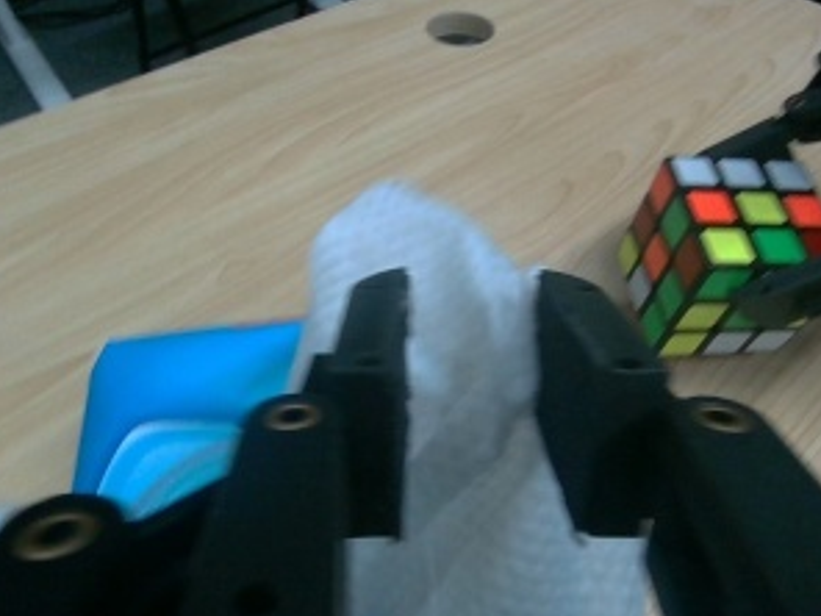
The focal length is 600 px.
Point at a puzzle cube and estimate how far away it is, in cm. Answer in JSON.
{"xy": [733, 220], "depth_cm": 21.6}
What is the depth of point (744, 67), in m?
0.412
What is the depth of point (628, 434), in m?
0.075
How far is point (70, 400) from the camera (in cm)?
25.1
